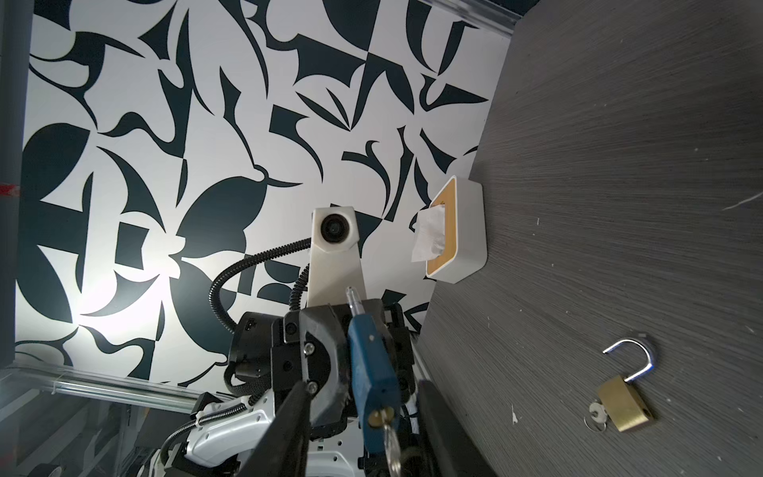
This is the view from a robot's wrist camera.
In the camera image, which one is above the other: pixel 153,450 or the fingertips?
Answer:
The fingertips.
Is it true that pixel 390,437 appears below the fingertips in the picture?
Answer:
Yes.
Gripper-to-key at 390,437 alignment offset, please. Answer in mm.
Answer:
Right: 10 mm; down: 12 mm.
